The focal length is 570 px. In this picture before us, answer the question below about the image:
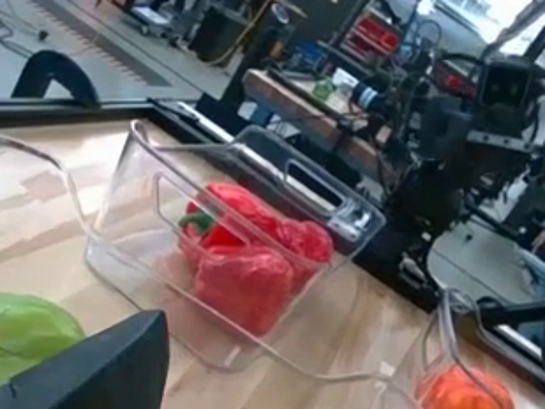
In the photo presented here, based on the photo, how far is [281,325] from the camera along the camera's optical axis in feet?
1.610

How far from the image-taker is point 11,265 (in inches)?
14.64

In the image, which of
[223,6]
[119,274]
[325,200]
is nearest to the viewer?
[119,274]

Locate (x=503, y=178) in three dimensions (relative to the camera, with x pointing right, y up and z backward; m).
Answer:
(0.242, 0.027, -0.585)

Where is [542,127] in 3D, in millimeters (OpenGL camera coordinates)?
(267, 76, -552)

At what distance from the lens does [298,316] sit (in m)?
0.522

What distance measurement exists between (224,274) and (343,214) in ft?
1.266

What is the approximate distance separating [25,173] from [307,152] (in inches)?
53.52

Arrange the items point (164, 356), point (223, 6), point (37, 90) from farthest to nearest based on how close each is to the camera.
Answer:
point (223, 6), point (37, 90), point (164, 356)

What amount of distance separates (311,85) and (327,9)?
293.2 centimetres

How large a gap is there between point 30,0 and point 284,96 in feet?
11.662

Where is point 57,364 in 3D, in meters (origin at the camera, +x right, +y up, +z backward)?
(-0.030, -0.023, -0.081)

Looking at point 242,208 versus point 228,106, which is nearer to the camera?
point 242,208

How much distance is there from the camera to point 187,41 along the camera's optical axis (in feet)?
18.862

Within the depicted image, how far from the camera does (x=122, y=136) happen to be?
2.246 feet

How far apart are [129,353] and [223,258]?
34.1 cm

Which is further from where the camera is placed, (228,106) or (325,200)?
(228,106)

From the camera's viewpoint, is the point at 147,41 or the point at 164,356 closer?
the point at 164,356

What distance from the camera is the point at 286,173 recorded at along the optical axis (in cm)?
82.0

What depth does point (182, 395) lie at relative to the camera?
1.135 feet

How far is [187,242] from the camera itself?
0.461 metres

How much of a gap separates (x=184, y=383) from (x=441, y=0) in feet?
16.133

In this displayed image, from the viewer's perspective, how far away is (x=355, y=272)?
27.54 inches
